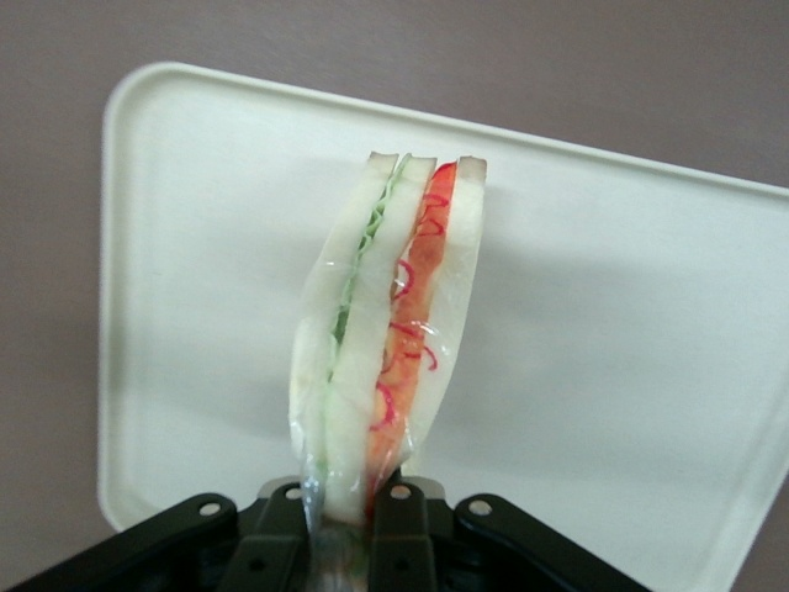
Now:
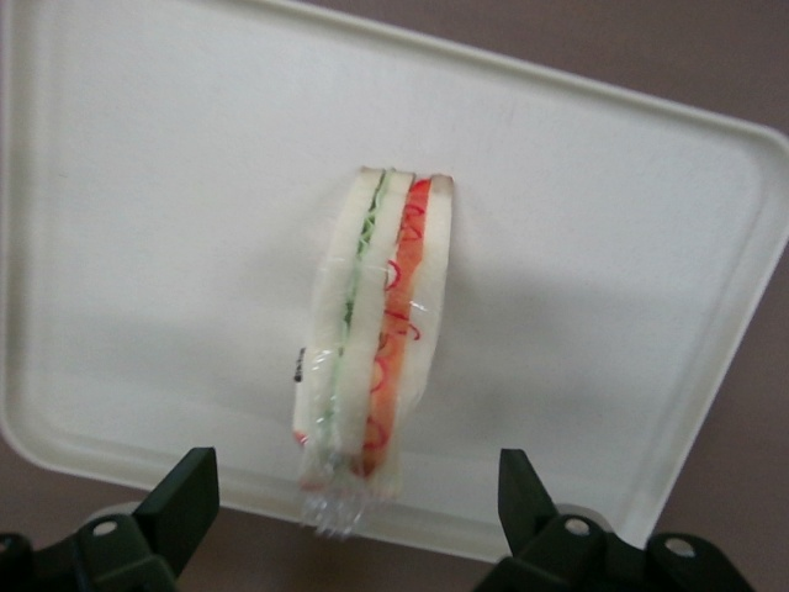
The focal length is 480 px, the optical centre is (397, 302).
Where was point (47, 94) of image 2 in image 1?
[141, 197]
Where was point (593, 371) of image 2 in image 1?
[676, 431]
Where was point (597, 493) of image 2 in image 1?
[679, 544]
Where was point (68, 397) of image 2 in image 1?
[162, 478]
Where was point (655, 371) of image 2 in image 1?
[737, 428]
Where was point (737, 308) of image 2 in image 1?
out of view
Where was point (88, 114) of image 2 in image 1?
[180, 213]
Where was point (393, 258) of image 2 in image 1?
moved
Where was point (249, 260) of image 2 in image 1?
hidden
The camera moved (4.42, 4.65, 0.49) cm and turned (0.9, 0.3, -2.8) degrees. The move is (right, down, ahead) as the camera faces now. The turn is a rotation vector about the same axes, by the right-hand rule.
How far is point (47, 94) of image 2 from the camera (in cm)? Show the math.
Same point in image 1: (141, 197)
Lens distortion: small
Corrected for the turn = (141, 197) rotated by (-0.9, -0.3, 2.8) degrees = (144, 192)
Parallax in y = 192 - 94 = 98 px
Pixels from centre = 192 - 302 = -110 px
Depth = (focal length · move down - pixels from centre · move ahead) / parallax = (480 · 4.65 - (-110) · 0.49) / 98 = (2232 - (-53.9)) / 98 = 2285.9 / 98 = 23.3 cm
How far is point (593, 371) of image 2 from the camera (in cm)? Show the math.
Same point in image 1: (676, 431)
Lens distortion: small
Corrected for the turn = (676, 431) rotated by (-0.9, -0.3, 2.8) degrees = (667, 452)
Parallax in y = 452 - 371 = 81 px
Pixels from centre = 452 - 302 = 150 px
Depth = (focal length · move down - pixels from centre · move ahead) / parallax = (480 · 4.65 - 150 · 0.49) / 81 = (2232 - 73.5) / 81 = 2158.5 / 81 = 26.6 cm
